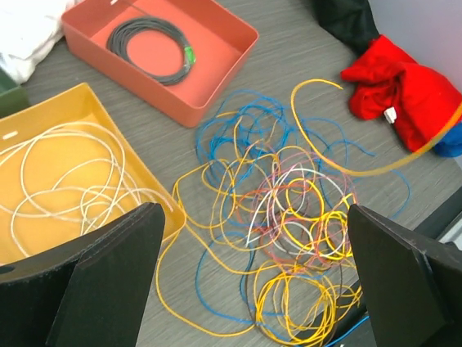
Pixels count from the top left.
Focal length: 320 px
### If you ran np.fliplr on the photo, which side would the white cloth at (35, 0) appear on, left or right?
Right

### If the photo were mistakenly rotated 180 degrees and then flipped top-to-bottom, which side of centre would the white cloth at (35, 0) be on, right or left?
Right

